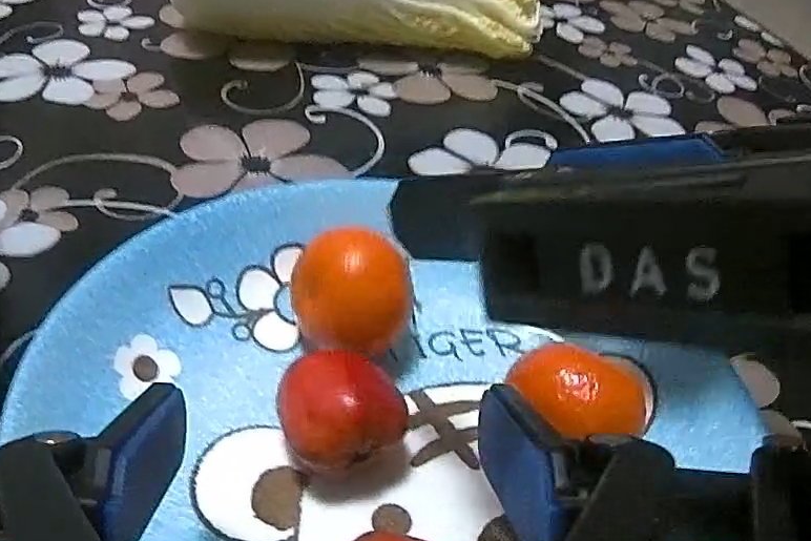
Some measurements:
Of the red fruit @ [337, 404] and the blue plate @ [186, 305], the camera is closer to the red fruit.
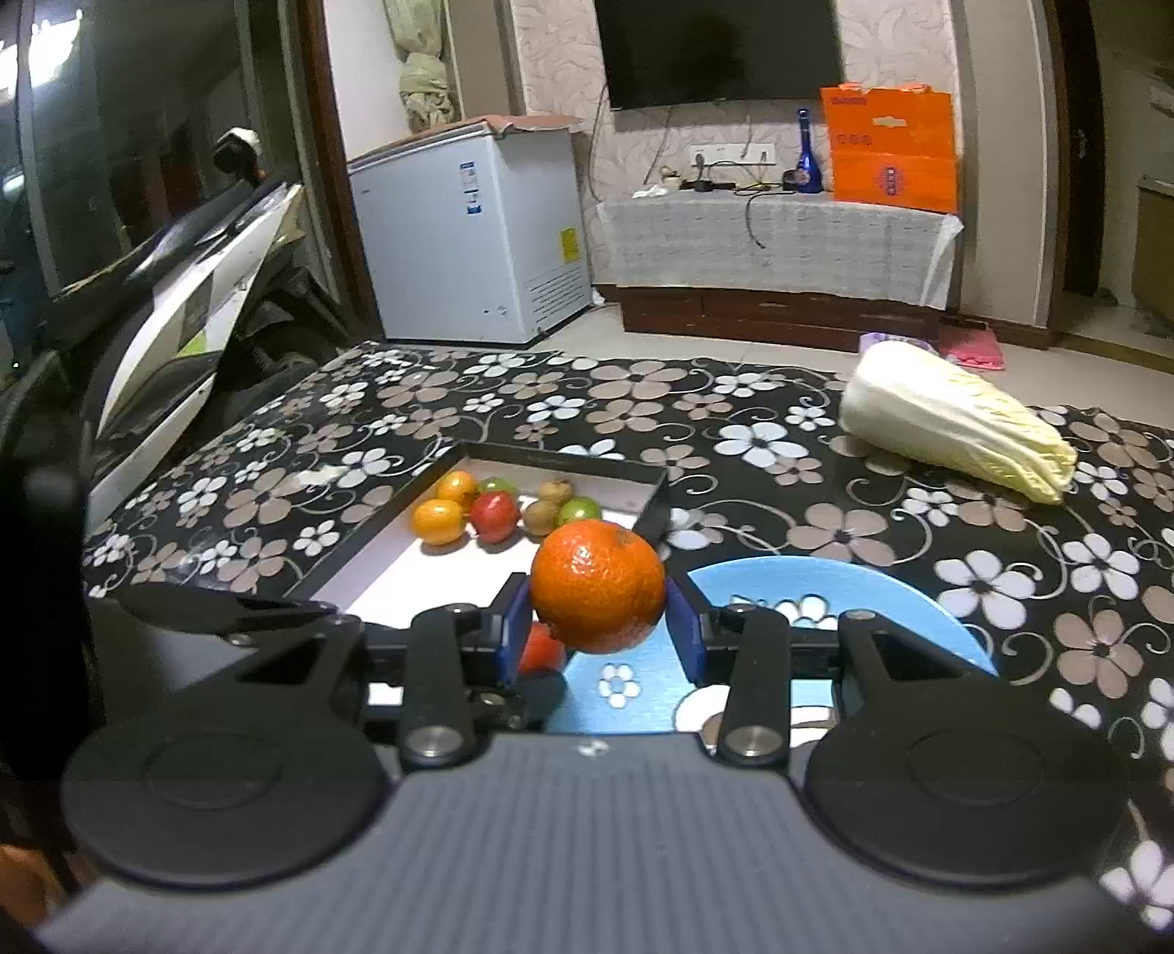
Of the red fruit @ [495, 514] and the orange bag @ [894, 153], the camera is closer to the red fruit.
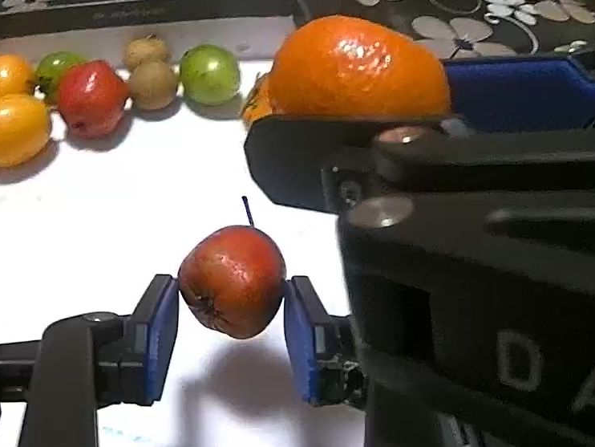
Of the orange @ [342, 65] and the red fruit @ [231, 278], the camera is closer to the orange.
